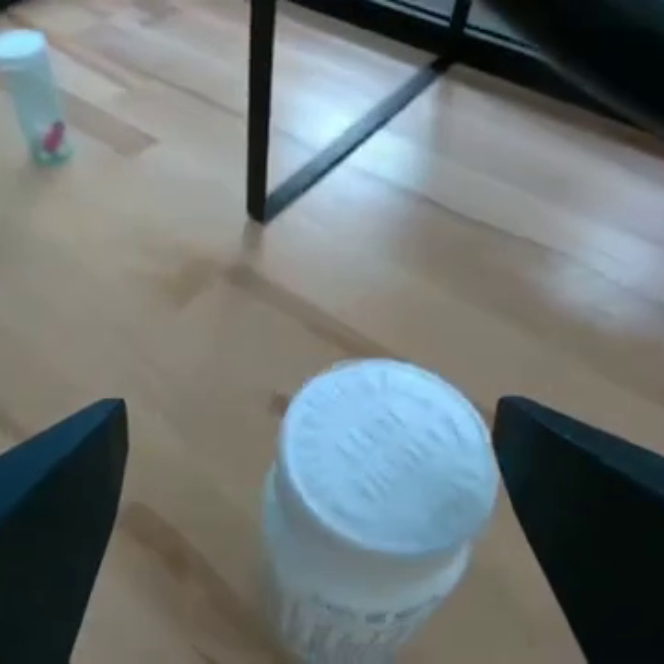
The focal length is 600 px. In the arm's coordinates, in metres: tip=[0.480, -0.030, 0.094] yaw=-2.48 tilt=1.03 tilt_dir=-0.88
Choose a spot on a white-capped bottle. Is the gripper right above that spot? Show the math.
White-capped bottle: at (379, 497)
Where the gripper would land: (325, 453)
Offset right in the picture: about 0.010 m
Offset up in the picture: about -0.009 m
Picture right, in the arm's axes = (cos(yaw), sin(yaw)) = (cos(-2.48), sin(-2.48)) = (-0.789, -0.614)
Picture up, in the arm's axes = (-sin(yaw), cos(yaw)) = (0.614, -0.789)
Move = offset right * picture right + offset up * picture up = 0.010 * (-0.789, -0.614) + (-0.009) * (0.614, -0.789) = (-0.013, 0.001) m
Target = tip + move = (0.480, -0.030) + (-0.013, 0.001) = (0.467, -0.029) m
Distance to move = sqrt((-0.013)^2 + 0.001^2) = 0.013 m
Lined up (within 0.02 m)? 0.013 < 0.02, so yes
